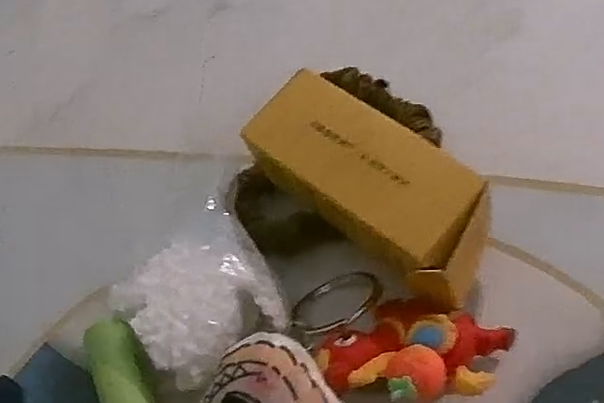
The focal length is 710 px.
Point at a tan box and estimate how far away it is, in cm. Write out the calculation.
Pixel: (401, 197)
Edge pixels: (341, 230), (417, 135)
Size in pixels = √((417 - 341)² + (230 - 135)²) = 122 px
True size ≈ 3.3 cm
Depth = focal length · true size / size in pixels = 710 · 3.3 / 122 = 19.2 cm
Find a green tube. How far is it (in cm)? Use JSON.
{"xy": [114, 353], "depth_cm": 19.8}
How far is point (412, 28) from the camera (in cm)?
26.6
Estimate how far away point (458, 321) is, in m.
0.189
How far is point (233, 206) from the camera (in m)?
0.215
